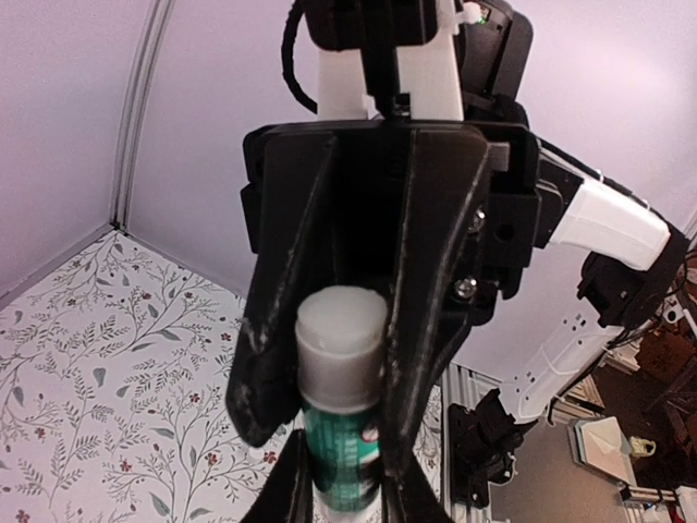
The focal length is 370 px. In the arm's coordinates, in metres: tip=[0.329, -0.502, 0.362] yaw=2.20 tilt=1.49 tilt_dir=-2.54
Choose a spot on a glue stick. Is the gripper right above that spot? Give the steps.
Glue stick: at (340, 326)
Going straight down, the gripper lands at: (346, 444)
Offset right in the picture ≈ -0.021 m
Offset up in the picture ≈ -0.006 m (measured in the arm's xy plane; from this camera angle, the point appears above the landing spot)
Picture right, in the arm's axes = (cos(yaw), sin(yaw)) = (cos(2.20), sin(2.20)) = (-0.589, 0.808)
Picture up, in the arm's axes = (-sin(yaw), cos(yaw)) = (-0.808, -0.589)
Move = offset right · picture right + offset up · picture up = -0.021 · (-0.589, 0.808) + (-0.006) · (-0.808, -0.589) = (0.017, -0.013) m
New position = tip + move = (0.329, -0.502) + (0.017, -0.013) = (0.346, -0.515) m
Length of the move = √(0.017² + (-0.013)²) = 0.021 m
Lined up (within 0.02 m)? 0.021 ≥ 0.02, so no
